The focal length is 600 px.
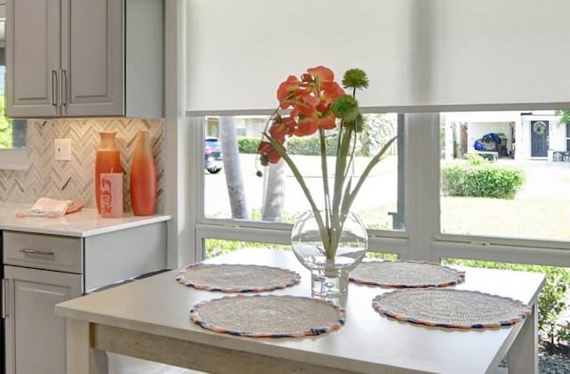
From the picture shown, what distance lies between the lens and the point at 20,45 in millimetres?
3137

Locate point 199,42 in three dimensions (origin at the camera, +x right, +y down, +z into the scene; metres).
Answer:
(-0.45, -0.75, 3.08)

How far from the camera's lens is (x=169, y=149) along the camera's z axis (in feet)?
10.2

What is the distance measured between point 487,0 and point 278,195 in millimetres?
1316

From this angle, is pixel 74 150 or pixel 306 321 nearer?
pixel 306 321

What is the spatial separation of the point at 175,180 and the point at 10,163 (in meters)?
1.26

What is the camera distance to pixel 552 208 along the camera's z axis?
2.41m

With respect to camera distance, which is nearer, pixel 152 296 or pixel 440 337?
pixel 440 337

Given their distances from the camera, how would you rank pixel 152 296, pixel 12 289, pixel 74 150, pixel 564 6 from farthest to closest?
pixel 74 150 → pixel 12 289 → pixel 564 6 → pixel 152 296

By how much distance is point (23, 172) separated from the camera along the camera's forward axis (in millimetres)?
3586

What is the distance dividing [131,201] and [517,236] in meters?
1.86

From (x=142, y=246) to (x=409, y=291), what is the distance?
1.75 meters

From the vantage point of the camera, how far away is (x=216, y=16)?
302 centimetres

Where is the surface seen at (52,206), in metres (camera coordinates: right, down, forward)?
(-1.22, 0.10, 3.12)

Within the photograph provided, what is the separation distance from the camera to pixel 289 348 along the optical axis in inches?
46.0

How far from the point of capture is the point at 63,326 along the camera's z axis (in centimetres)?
267

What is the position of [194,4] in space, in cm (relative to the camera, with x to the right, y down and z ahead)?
(-47, -95, 308)

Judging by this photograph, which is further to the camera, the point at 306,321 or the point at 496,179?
the point at 496,179

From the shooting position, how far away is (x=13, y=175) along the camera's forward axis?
143 inches

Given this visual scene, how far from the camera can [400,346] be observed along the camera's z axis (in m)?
1.16

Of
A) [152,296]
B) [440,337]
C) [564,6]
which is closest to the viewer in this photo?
[440,337]

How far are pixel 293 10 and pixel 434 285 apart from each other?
1634mm

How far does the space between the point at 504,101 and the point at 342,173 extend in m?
1.17
